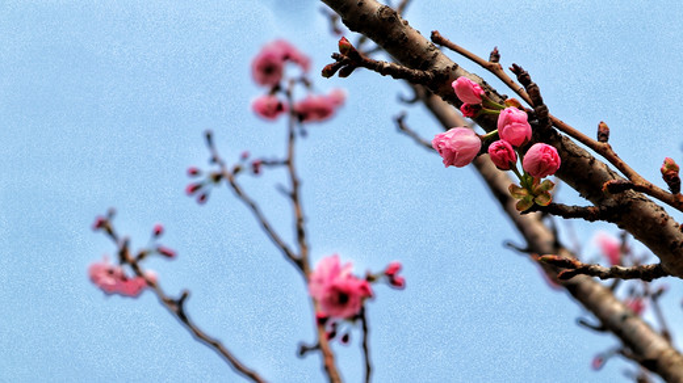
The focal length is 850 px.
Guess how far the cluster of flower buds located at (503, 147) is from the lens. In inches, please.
18.3

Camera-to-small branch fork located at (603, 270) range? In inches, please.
19.1

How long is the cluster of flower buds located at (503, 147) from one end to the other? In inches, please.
3.1

